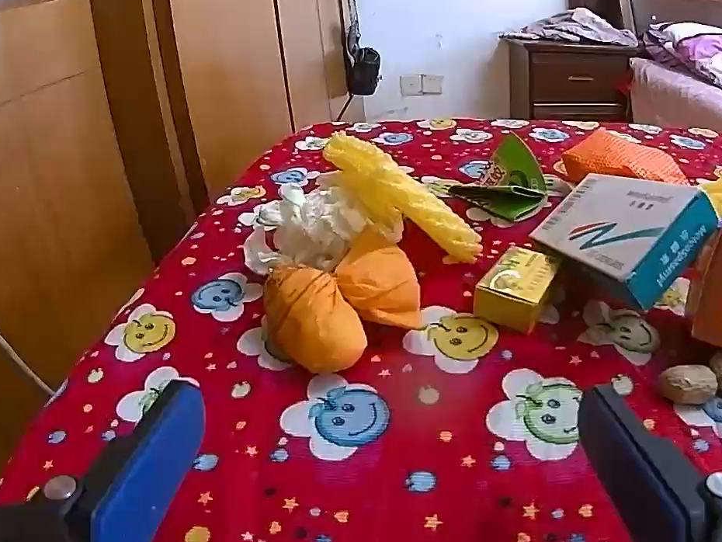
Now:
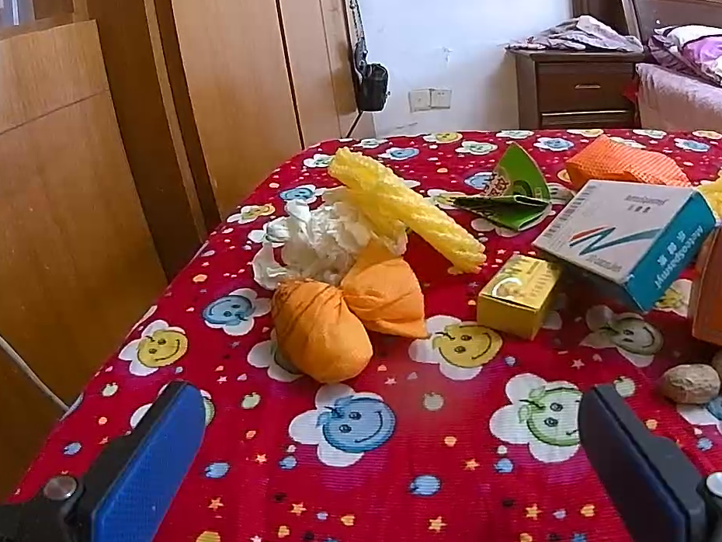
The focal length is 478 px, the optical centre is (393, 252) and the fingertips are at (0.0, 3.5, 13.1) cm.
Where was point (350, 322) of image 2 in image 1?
[344, 312]
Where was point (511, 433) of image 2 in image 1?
[507, 430]
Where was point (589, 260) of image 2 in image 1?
[590, 255]
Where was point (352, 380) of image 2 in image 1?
[345, 371]
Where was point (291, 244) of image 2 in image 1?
[284, 228]
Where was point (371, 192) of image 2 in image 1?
[369, 177]
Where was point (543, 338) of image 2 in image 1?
[540, 333]
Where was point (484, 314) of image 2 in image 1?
[480, 306]
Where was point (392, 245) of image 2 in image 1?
[388, 233]
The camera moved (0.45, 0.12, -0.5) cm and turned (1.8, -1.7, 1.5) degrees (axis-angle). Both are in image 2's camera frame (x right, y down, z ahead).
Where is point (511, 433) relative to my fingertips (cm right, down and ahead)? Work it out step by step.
Match in image 1: (507, 430)
Lens distortion: large, but it mostly cancels out here
Corrected for the turn = (507, 430) rotated by (-1.8, 1.7, -1.5) degrees = (529, 445)
Shift in x = 529 - 511 = 18 px
Pixels from centre = 529 - 393 = 136 px
Depth = (focal length · move right - pixels from centre · move ahead) / shift = (478 · 0.45 - 136 · (-0.5)) / 18 = (215.1 - (-68)) / 18 = 283.1 / 18 = 15.7 cm
Right of the camera ≈ 4.2 cm
Down from the camera ≈ 6.4 cm
From the fingertips = (right, down, depth) - fingertips = (4.2, 6.4, 15.7) - (0.0, 3.5, 13.1) = (4.2, 2.9, 2.6) cm
Would the fingertips close on that exact spot? no
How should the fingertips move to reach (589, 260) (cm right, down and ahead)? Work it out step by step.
Match in image 1: (590, 255)
Lens distortion: small
Corrected for the turn = (590, 255) rotated by (-1.8, 1.7, -1.5) degrees = (607, 265)
Shift in x = 607 - 589 = 18 px
Pixels from centre = 607 - 393 = 214 px
Depth = (focal length · move right - pixels from centre · move ahead) / shift = (478 · 0.45 - 214 · (-0.5)) / 18 = (215.1 - (-107)) / 18 = 322.1 / 18 = 17.9 cm
Right of the camera ≈ 7.8 cm
Down from the camera ≈ 0.3 cm
From the fingertips = (right, down, depth) - fingertips = (7.8, 0.3, 17.9) - (0.0, 3.5, 13.1) = (7.8, -3.2, 4.8) cm
Would the fingertips close on that exact spot? no
